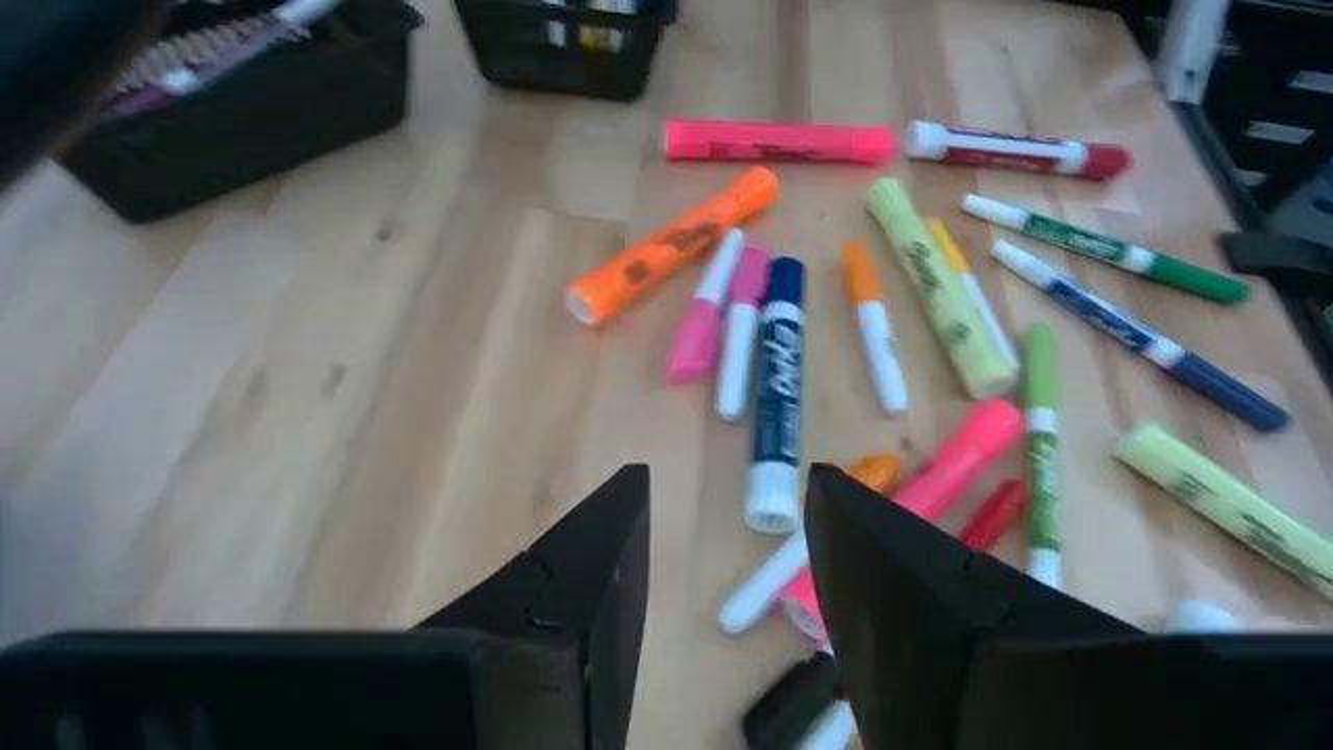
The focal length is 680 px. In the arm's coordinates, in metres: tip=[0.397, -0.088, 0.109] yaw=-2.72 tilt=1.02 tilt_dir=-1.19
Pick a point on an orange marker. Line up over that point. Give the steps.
Orange marker: at (598, 294)
Where the gripper would land: (680, 686)
Offset right in the image ~ -0.033 m
Offset up in the image ~ 0.139 m
Image right, in the arm's axes = (cos(yaw), sin(yaw)) = (cos(-2.72), sin(-2.72)) = (-0.912, -0.409)
Image up, in the arm's axes = (-sin(yaw), cos(yaw)) = (0.409, -0.912)
Move = offset right * image right + offset up * image up = -0.033 * (-0.912, -0.409) + 0.139 * (0.409, -0.912) = (0.087, -0.113) m
New position = tip + move = (0.397, -0.088) + (0.087, -0.113) = (0.484, -0.201) m
Length of the move = sqrt(0.087**2 + (-0.113)**2) = 0.143 m
Lined up already (within 0.02 m)? 0.143 >= 0.02, so no
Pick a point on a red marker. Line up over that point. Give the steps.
Red marker: at (954, 144)
Where the gripper would land: (680, 686)
Offset right in the image ~ 0.141 m
Offset up in the image ~ 0.258 m
Image right, in the arm's axes = (cos(yaw), sin(yaw)) = (cos(-2.72), sin(-2.72)) = (-0.912, -0.409)
Image up, in the arm's axes = (-sin(yaw), cos(yaw)) = (0.409, -0.912)
Move = offset right * image right + offset up * image up = 0.141 * (-0.912, -0.409) + 0.258 * (0.409, -0.912) = (-0.023, -0.293) m
New position = tip + move = (0.397, -0.088) + (-0.023, -0.293) = (0.374, -0.381) m
Length of the move = sqrt((-0.023)**2 + (-0.293)**2) = 0.294 m
Lined up already (within 0.02 m)? 0.294 >= 0.02, so no
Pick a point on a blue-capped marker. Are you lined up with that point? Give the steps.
Blue-capped marker: at (1169, 355)
Where the gripper would land: (680, 686)
Offset right in the image ~ 0.207 m
Offset up in the image ~ 0.133 m
Image right, in the arm's axes = (cos(yaw), sin(yaw)) = (cos(-2.72), sin(-2.72)) = (-0.912, -0.409)
Image up, in the arm's axes = (-sin(yaw), cos(yaw)) = (0.409, -0.912)
Move = offset right * image right + offset up * image up = 0.207 * (-0.912, -0.409) + 0.133 * (0.409, -0.912) = (-0.134, -0.206) m
New position = tip + move = (0.397, -0.088) + (-0.134, -0.206) = (0.263, -0.294) m
Length of the move = sqrt((-0.134)**2 + (-0.206)**2) = 0.246 m
Lined up (within 0.02 m)? 0.246 >= 0.02, so no
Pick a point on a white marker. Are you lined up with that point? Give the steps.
White marker: at (752, 271)
Where the gripper would land: (680, 686)
Offset right in the image ~ 0.029 m
Offset up in the image ~ 0.158 m
Image right, in the arm's axes = (cos(yaw), sin(yaw)) = (cos(-2.72), sin(-2.72)) = (-0.912, -0.409)
Image up, in the arm's axes = (-sin(yaw), cos(yaw)) = (0.409, -0.912)
Move = offset right * image right + offset up * image up = 0.029 * (-0.912, -0.409) + 0.158 * (0.409, -0.912) = (0.038, -0.156) m
New position = tip + move = (0.397, -0.088) + (0.038, -0.156) = (0.435, -0.244) m
Length of the move = sqrt(0.038**2 + (-0.156)**2) = 0.161 m
Lined up (within 0.02 m)? 0.161 >= 0.02, so no
